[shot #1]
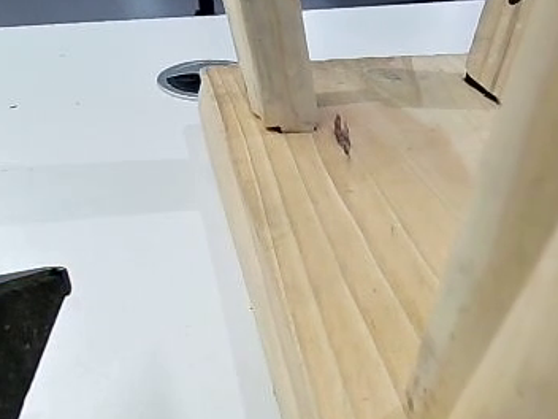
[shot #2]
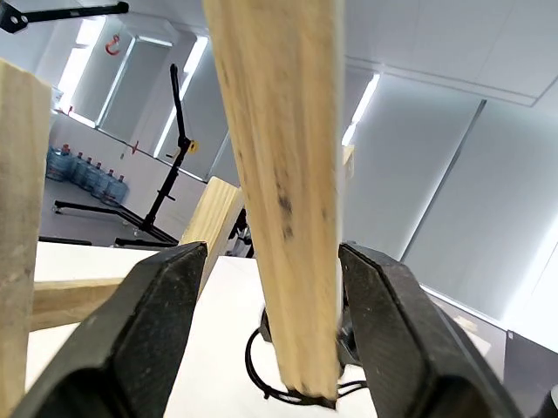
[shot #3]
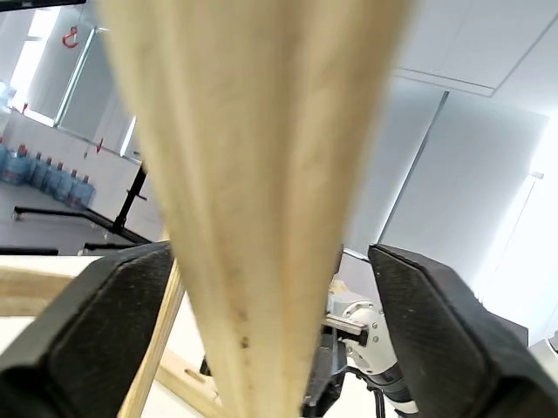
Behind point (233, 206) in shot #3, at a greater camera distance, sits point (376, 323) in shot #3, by 200 millimeters.
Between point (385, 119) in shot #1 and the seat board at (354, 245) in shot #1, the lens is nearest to the seat board at (354, 245) in shot #1.
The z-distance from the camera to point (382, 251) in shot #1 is 136 millimeters.
